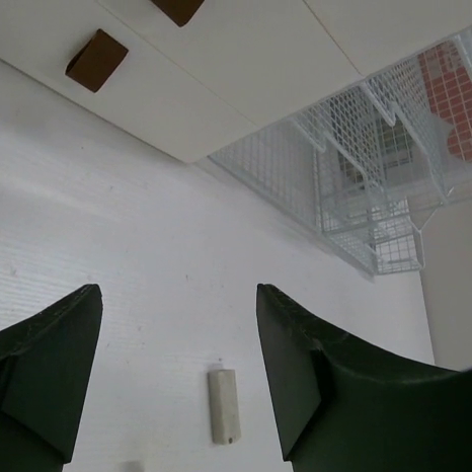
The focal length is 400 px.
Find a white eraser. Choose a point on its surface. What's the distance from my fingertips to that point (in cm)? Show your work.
Where the fingertips would meet: pixel (175, 292), depth ≈ 14.9 cm
White eraser: pixel (223, 394), depth ≈ 31.0 cm
Ahead = object depth - fingertip depth = 31.0 - 14.9 = 16.1 cm
Right of the fingertips ≈ 3.1 cm
Down from the fingertips ≈ 9.8 cm
Straight-line distance = √(ahead² + right² + down²) = √(16.1² + 3.1² + 9.8²) = 19.1 cm
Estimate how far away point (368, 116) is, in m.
0.545
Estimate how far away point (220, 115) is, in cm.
28.1
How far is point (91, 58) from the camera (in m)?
0.225
